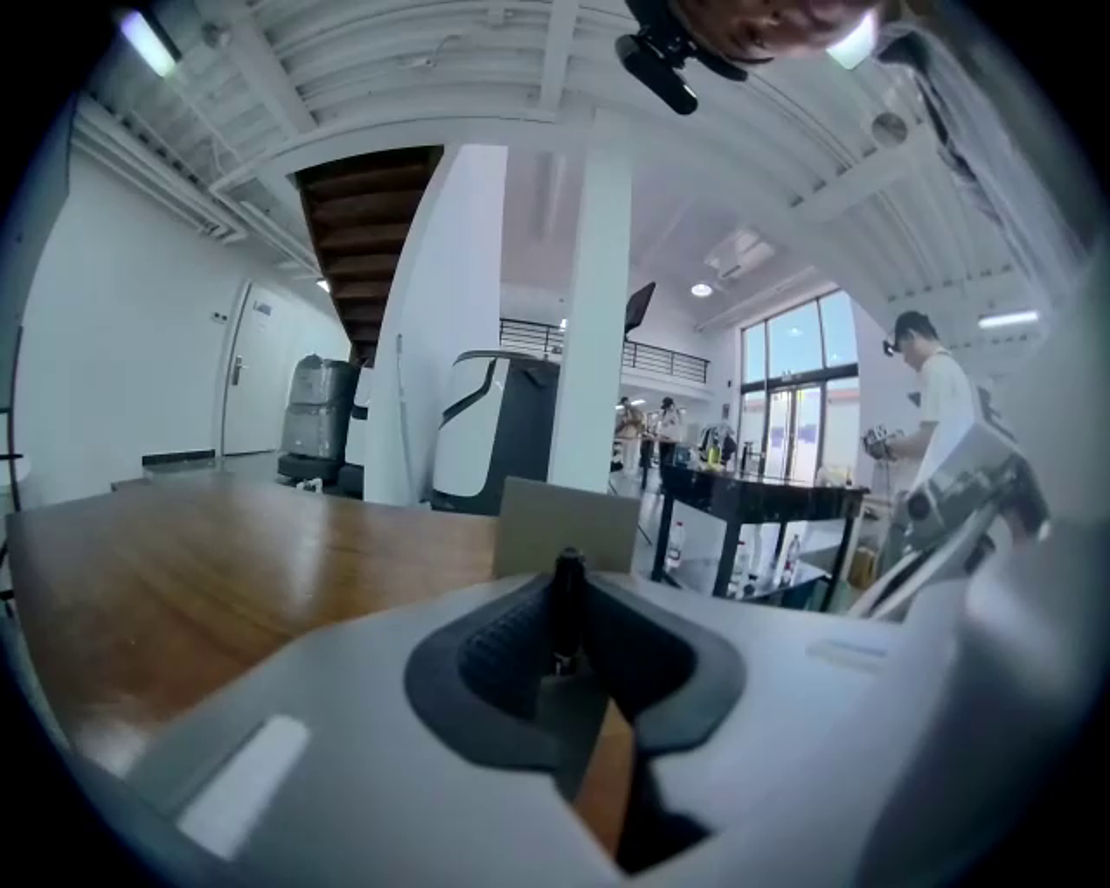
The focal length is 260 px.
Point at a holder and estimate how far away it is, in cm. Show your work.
Location: (555, 521)
Opposite edges: (496, 526), (633, 547)
Apparent span = √((633 − 496)² + (547 − 526)²) = 139 px
Physical span ≈ 7.8 cm
Distance from the camera = focal length × physical span ÷ apparent span = 260 × 7.8 ÷ 139 = 14.6 cm
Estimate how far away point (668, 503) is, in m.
1.167
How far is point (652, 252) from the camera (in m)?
4.911
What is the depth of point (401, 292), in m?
1.028
